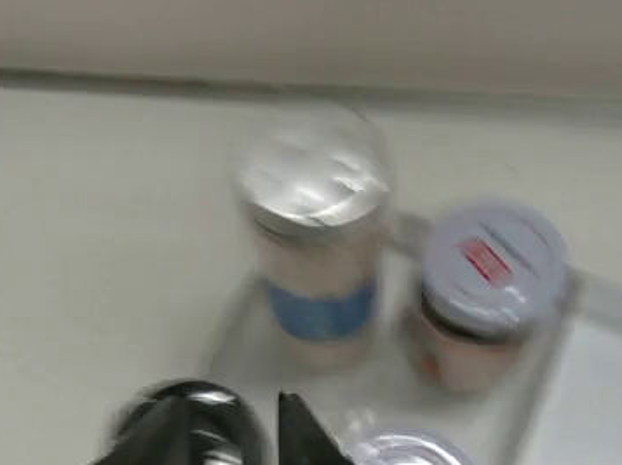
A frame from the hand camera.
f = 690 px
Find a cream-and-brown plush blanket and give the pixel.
This photo doesn't show any cream-and-brown plush blanket.

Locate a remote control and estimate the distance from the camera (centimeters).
No remote control in view, so I can't say.

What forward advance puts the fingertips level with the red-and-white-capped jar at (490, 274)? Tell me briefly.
Still 11.0 centimetres.

